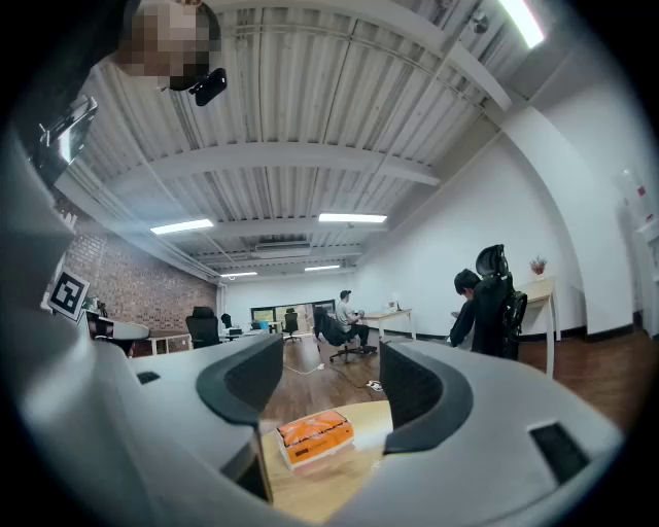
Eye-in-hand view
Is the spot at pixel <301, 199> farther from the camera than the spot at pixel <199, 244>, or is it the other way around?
The spot at pixel <199, 244>.
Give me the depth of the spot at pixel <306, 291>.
Approx. 18.2 ft.
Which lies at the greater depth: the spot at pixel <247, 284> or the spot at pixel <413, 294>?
The spot at pixel <247, 284>.
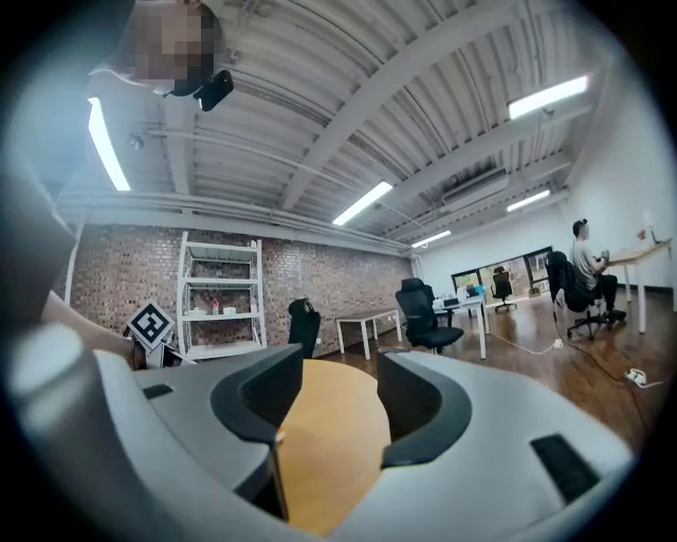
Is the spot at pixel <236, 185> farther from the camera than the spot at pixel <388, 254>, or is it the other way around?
The spot at pixel <388, 254>.
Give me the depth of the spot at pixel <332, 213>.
Approx. 11.9 ft.
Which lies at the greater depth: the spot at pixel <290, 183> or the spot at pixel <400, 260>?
The spot at pixel <400, 260>.
